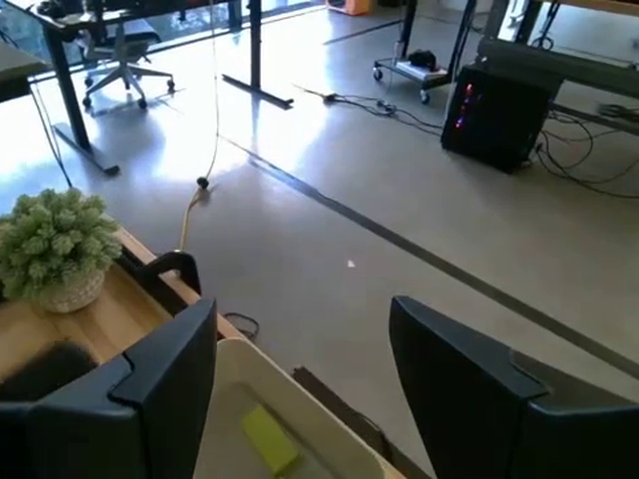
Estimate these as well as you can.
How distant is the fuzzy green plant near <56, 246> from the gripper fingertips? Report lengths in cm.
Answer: 44 cm
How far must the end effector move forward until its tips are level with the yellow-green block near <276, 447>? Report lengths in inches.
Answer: 9 in
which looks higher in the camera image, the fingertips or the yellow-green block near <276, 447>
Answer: the fingertips
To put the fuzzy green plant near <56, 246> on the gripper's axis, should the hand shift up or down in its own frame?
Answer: down
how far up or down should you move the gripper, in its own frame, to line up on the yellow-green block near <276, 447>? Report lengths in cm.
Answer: down by 28 cm
